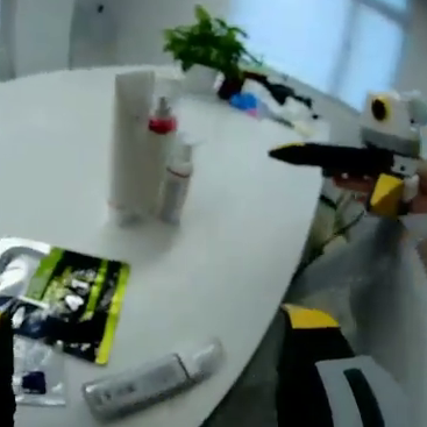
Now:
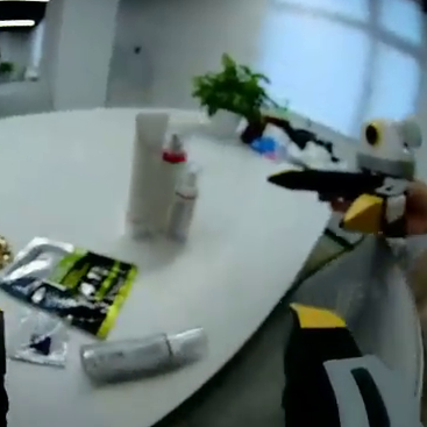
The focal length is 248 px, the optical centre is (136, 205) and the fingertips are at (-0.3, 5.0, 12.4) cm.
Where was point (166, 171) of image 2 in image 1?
[155, 143]
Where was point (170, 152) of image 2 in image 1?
[157, 120]
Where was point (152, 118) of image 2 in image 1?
[134, 79]
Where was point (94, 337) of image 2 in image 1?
[93, 365]
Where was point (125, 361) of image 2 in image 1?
[135, 394]
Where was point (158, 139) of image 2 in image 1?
[143, 104]
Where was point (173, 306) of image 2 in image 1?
[175, 311]
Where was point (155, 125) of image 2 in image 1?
[138, 88]
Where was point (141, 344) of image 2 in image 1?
[152, 368]
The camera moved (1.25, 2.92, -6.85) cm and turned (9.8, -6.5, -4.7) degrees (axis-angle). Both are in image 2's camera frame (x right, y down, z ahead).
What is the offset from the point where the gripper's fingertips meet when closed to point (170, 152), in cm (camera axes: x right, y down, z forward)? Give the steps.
Same point in image 1: (157, 120)
Lens distortion: small
Without the rotation = (157, 120) rotated by (-9.8, 6.5, 4.7) degrees = (189, 167)
Disparity in x = 189 − 170 = 19 px
Pixels from centre = 189 − 136 = 53 px
Depth = (focal length × move right − pixels from centre × move ahead) ÷ disparity = (248 × 1.25 − 53 × (-6.85)) ÷ 19 = (310 − (-363.05)) ÷ 19 = 673.05 ÷ 19 = 35.4 cm
Right of the camera ≈ 5.0 cm
Down from the camera ≈ -7.7 cm
Offset = (right, down, depth) − fingertips = (5.0, -7.7, 35.4) − (-0.3, 5.0, 12.4) = (5.3, -12.7, 23.0) cm
Between the fingers? no
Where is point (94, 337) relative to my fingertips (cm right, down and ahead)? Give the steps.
Same point in image 1: (93, 365)
Lens distortion: too large to triangulate
Depth ≈ 22.9 cm
Right of the camera ≈ -4.4 cm
Down from the camera ≈ 13.8 cm
Offset = (right, down, depth) − fingertips = (-4.4, 13.8, 22.9) − (-0.3, 5.0, 12.4) = (-4.1, 8.8, 10.5) cm
Between the fingers? no
